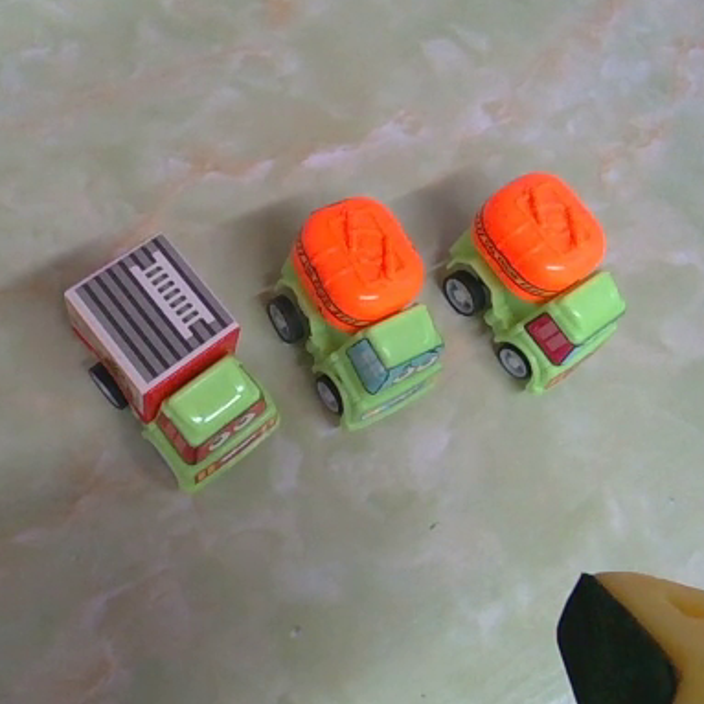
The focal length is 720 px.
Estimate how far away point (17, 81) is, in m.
0.211
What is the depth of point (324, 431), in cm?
18.7
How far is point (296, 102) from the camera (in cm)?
22.1
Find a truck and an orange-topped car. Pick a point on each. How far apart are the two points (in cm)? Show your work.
Truck: pixel (160, 335), depth ≈ 15.2 cm
Orange-topped car: pixel (524, 267), depth ≈ 17.5 cm
Gap across the image ≈ 8.6 cm
Depth gap = 17.5 - 15.2 = 2.3 cm
Distance = √(gap across the image² + depth gap²) = √(8.6² + 2.3²) = 8.9 cm
